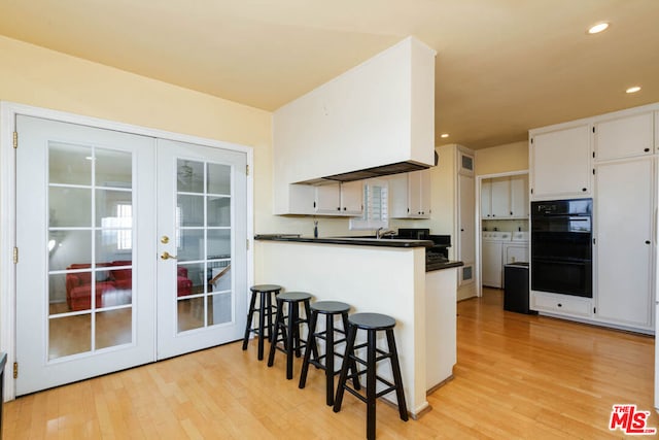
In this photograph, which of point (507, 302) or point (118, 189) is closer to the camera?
point (118, 189)

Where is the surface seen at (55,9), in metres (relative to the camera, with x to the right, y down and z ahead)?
(-1.71, -1.31, 1.95)

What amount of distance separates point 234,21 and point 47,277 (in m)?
2.31

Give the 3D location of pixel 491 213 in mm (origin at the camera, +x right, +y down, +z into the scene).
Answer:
(3194, -122, 6184)

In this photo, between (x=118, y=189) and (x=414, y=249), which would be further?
(x=118, y=189)

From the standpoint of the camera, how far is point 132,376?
2549 mm

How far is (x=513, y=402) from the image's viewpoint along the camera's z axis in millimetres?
2154

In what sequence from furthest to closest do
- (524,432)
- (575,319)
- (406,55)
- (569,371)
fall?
(575,319) > (569,371) > (406,55) > (524,432)

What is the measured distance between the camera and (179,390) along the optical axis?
7.65ft

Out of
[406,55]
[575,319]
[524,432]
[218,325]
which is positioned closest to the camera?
[524,432]

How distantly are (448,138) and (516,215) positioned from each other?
7.57 feet

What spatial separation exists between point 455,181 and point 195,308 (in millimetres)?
4164

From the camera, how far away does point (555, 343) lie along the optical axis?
10.6 feet

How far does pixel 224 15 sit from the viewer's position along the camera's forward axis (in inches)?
79.2

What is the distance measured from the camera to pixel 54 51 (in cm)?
239

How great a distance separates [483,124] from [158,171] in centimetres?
385

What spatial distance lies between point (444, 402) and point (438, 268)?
0.91 meters

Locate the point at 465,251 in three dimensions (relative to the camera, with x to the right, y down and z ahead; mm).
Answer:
(2268, 531, 5219)

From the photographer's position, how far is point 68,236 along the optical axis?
245cm

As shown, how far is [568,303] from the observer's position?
3.99 m

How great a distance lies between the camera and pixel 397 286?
2102 millimetres

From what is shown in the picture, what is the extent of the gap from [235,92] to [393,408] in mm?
3053

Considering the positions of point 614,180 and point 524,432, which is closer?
point 524,432
